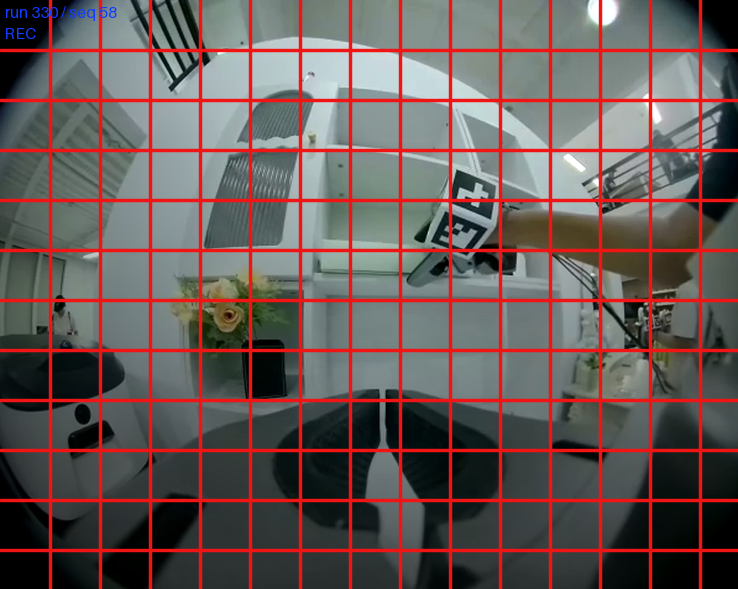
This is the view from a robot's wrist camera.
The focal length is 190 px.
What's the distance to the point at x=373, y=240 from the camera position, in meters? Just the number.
0.606
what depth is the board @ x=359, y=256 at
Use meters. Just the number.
0.338
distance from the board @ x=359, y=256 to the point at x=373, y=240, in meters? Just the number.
0.292
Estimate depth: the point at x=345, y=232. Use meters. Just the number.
0.598
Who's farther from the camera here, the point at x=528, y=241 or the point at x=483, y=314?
point at x=483, y=314
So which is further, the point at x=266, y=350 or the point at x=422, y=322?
point at x=422, y=322
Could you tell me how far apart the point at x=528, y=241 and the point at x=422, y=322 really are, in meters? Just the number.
0.451
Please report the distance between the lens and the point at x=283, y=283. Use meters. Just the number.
0.325
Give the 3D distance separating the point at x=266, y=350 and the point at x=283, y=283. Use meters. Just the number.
0.149
